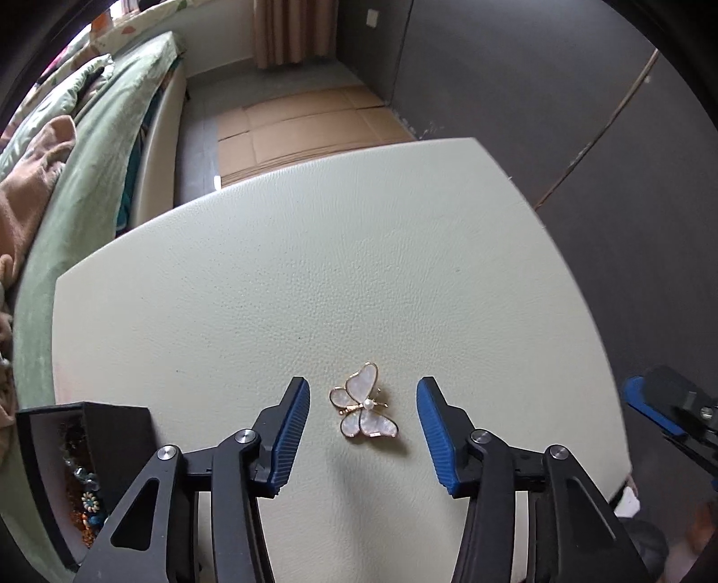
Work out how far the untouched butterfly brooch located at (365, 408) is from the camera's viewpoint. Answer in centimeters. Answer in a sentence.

From the viewpoint of this photo, the untouched butterfly brooch located at (365, 408) is 14.1 cm away.

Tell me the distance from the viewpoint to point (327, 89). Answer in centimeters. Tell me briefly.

Point (327, 89) is at a depth of 94.8 cm.

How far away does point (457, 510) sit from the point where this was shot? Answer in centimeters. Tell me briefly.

The camera sees point (457, 510) at a depth of 12.6 cm.

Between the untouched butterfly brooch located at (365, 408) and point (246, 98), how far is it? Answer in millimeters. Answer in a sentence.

Point (246, 98) and the untouched butterfly brooch located at (365, 408) are 1379 mm apart.

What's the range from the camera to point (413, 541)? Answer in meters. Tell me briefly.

The camera is separated from point (413, 541) by 0.118 m.

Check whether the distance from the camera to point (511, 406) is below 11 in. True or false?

true

